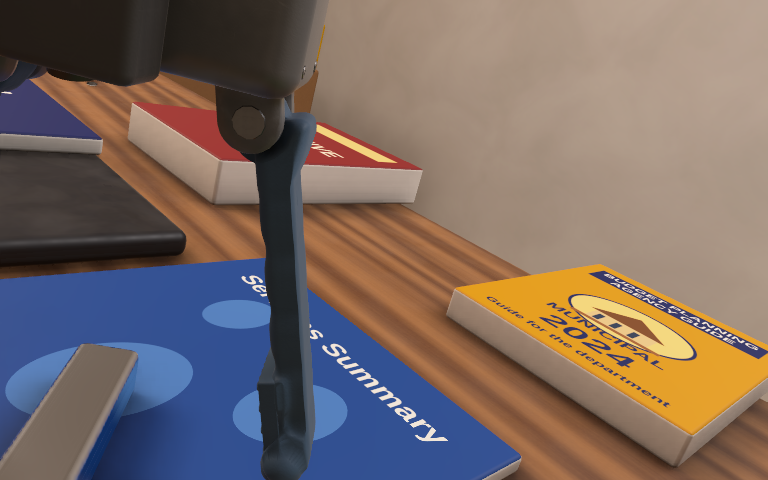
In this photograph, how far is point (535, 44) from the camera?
216.7 cm

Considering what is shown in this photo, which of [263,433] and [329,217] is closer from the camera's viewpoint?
[263,433]

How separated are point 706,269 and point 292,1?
6.311 ft

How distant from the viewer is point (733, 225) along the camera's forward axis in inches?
68.77

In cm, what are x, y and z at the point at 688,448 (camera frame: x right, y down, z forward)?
(18.9, 13.0, 38.0)

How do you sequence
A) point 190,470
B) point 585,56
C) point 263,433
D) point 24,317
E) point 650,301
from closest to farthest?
point 263,433, point 190,470, point 24,317, point 650,301, point 585,56

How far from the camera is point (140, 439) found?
0.890 feet

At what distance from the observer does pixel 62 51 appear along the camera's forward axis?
13.4cm

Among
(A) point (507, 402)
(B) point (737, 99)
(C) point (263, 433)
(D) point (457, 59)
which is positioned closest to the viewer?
(C) point (263, 433)

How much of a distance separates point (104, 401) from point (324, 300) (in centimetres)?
23.6

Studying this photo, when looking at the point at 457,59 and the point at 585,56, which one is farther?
the point at 457,59

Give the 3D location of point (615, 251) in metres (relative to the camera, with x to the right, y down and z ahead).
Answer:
(0.756, 0.038, 1.996)

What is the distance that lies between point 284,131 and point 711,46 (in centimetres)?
193.7

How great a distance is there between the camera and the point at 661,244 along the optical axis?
6.205 ft

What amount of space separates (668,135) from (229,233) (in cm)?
167.8

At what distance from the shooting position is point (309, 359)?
0.700 ft

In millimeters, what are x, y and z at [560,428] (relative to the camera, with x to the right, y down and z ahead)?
(113, 121, 393)

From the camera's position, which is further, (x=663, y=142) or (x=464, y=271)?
(x=663, y=142)

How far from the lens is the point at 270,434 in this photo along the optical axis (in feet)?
0.67

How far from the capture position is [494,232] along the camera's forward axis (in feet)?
7.64

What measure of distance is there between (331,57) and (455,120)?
0.85 m

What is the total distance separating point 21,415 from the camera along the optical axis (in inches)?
10.49

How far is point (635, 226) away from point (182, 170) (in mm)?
1646
